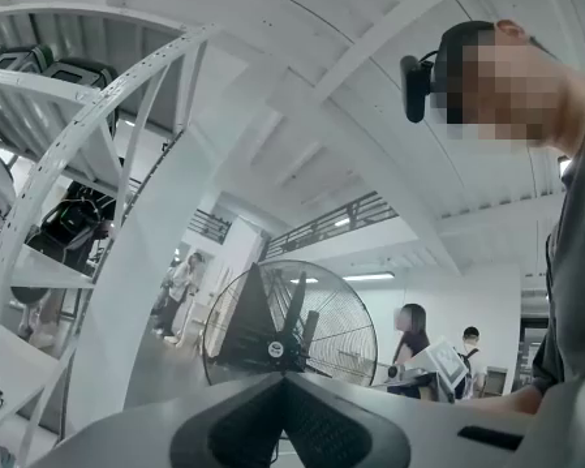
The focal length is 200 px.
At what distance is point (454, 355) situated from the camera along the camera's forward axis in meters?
0.19

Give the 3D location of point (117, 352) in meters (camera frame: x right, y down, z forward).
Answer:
(-0.655, 0.413, 0.487)

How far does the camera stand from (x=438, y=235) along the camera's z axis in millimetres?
2247

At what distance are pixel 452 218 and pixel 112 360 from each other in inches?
129.10

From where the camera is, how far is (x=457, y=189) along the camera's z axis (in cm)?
186.0

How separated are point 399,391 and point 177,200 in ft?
3.01

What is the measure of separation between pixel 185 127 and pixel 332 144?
48.26 inches

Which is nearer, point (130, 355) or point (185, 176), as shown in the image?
point (130, 355)

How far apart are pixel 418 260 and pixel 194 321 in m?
4.11

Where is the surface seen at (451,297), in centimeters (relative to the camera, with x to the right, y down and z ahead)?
(261.4, 92.5, 262.7)

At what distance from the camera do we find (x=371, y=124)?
170.1 cm

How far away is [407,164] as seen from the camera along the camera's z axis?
1.92m

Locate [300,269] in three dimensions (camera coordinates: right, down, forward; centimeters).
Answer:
(3.5, 15.4, 85.2)

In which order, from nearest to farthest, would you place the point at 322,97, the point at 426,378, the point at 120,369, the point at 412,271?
the point at 426,378 → the point at 120,369 → the point at 322,97 → the point at 412,271

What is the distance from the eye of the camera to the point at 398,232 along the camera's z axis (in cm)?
277.3

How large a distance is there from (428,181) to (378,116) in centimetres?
92.6

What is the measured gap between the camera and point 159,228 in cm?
70.0

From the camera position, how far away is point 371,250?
315.5cm

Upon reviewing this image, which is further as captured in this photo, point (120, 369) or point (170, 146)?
point (170, 146)

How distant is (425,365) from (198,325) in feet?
11.16

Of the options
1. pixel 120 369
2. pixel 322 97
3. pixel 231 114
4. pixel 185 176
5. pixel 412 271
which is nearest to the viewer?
pixel 120 369

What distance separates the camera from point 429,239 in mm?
2349

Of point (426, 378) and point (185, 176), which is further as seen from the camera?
point (185, 176)
